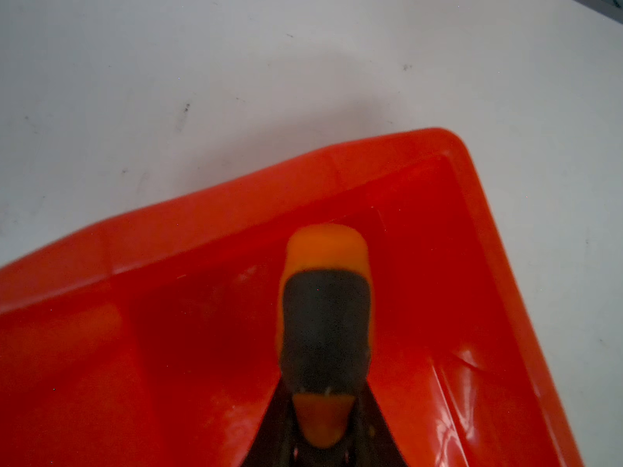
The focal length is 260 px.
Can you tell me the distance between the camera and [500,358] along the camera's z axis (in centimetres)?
7.8

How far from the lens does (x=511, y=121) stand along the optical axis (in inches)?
5.55

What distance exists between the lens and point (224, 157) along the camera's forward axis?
12.3 cm

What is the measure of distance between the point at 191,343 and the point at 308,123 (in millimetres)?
107

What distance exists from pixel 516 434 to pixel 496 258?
54mm

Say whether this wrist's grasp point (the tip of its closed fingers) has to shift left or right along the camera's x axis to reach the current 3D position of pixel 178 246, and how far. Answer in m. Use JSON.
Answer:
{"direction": "left", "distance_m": 0.034}

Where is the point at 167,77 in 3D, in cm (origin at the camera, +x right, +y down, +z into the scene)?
(-6.8, -6.9, 12.5)

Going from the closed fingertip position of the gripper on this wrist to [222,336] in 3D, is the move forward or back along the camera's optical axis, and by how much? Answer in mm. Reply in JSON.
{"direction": "forward", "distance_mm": 20}

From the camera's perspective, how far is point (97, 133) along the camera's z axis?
0.120m

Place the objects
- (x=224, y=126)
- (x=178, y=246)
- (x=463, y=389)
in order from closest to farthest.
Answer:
(x=178, y=246) < (x=463, y=389) < (x=224, y=126)

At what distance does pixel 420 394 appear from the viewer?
4.77 inches

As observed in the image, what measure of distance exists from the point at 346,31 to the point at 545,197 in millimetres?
136

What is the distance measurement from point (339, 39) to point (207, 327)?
0.479 feet

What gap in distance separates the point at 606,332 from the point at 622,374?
0.022 m

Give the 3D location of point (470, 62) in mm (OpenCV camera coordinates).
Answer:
(89, -90, 142)

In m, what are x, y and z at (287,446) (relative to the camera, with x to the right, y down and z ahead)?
(-0.006, 0.052, 0.070)

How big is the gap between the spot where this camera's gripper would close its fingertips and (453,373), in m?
0.057

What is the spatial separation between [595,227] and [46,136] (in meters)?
0.278

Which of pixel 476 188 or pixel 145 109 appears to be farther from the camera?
pixel 145 109

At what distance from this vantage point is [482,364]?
0.284ft

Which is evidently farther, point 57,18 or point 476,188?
point 57,18

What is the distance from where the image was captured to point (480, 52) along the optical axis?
14.3 centimetres

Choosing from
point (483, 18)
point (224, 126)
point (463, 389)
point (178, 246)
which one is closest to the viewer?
point (178, 246)

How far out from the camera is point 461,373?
0.331 feet

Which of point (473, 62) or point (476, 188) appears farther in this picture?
point (473, 62)

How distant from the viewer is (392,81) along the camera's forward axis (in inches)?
5.33

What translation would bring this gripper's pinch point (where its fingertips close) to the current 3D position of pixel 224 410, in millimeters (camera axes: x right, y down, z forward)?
(-39, 21, 18)
